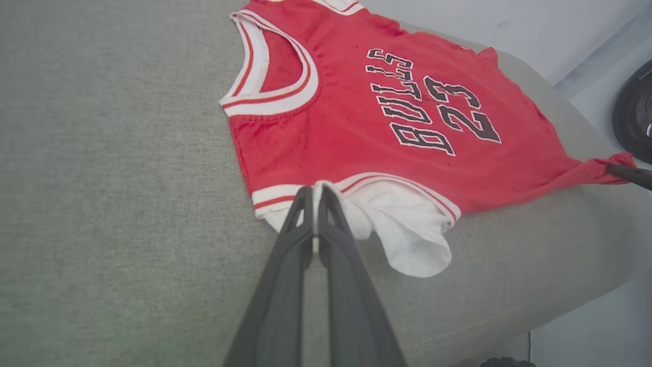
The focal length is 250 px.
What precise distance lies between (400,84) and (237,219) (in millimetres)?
237

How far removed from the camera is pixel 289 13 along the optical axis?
0.999ft

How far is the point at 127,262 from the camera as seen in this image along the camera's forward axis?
0.446 feet

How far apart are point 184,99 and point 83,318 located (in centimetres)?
15.4

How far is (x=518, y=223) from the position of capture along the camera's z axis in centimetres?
25.5

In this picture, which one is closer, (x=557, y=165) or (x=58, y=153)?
(x=58, y=153)

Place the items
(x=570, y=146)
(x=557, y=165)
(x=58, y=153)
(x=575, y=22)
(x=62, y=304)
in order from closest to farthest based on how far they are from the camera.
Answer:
(x=62, y=304)
(x=58, y=153)
(x=557, y=165)
(x=570, y=146)
(x=575, y=22)

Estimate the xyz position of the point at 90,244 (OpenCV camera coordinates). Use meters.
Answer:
(-0.132, 0.039, 0.133)

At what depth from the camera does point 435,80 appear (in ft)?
1.083

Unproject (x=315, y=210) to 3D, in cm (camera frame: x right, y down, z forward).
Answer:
(-0.4, 1.2, 8.8)

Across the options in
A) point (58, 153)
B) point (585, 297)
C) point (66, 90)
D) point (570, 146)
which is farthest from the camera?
point (570, 146)

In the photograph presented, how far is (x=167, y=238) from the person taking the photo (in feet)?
0.484

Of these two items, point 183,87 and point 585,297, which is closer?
point 183,87

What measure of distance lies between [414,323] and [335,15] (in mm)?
368

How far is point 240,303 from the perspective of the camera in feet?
0.483

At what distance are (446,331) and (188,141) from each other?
0.776ft

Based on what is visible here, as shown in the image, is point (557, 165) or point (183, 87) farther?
point (557, 165)

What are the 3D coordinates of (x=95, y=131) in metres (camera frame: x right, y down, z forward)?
(-0.154, -0.029, 0.161)

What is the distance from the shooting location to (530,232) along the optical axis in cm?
25.6

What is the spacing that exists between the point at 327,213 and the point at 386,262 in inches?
4.82

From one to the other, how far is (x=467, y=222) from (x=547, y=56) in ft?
3.372

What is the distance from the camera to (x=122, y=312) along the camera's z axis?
0.126 metres

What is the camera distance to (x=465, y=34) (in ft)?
2.375
